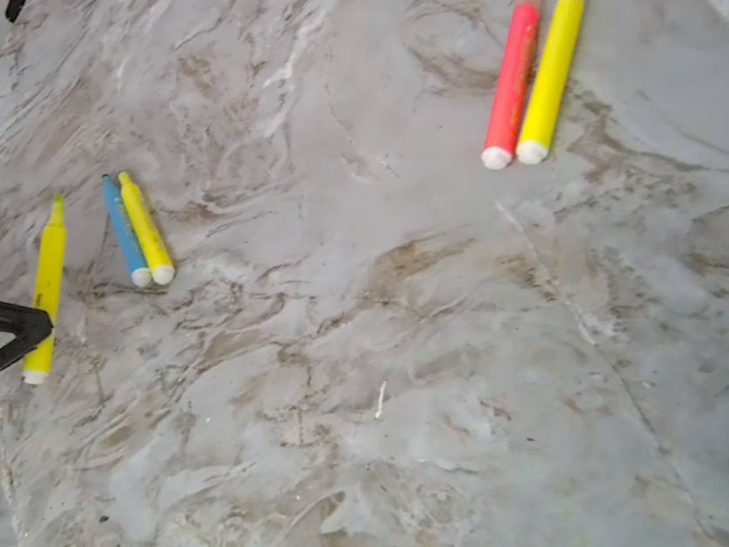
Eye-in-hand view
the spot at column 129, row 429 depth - 369 mm
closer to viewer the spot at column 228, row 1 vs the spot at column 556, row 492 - the spot at column 556, row 492
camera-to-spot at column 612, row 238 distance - 304 mm
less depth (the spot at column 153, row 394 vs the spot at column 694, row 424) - the spot at column 694, row 424
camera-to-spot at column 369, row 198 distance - 367 mm
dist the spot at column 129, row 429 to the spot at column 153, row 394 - 26 mm
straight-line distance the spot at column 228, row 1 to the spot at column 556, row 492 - 443 mm
